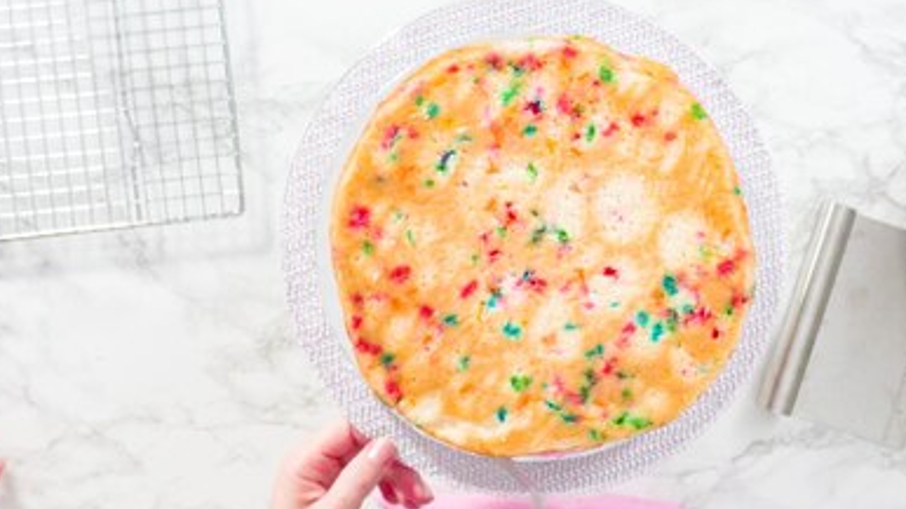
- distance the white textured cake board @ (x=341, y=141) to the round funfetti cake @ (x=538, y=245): 11.6 cm
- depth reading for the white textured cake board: 92.1 cm
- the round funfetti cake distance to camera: 88.5 cm
